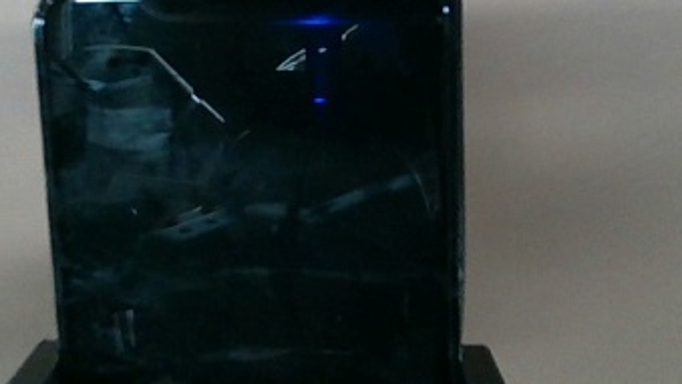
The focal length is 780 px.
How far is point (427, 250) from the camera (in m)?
0.131
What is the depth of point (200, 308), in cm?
13.2
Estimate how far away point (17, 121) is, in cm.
23.6
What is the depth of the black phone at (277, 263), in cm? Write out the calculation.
Physical size ~ 7.0 cm
Edges: (54, 266), (460, 261)
Size in the image = sqrt((460 - 54)**2 + (266 - 261)**2) = 406 px
Distance = focal length * physical size / size in the image = 780 * 7.0 / 406 = 13.4 cm
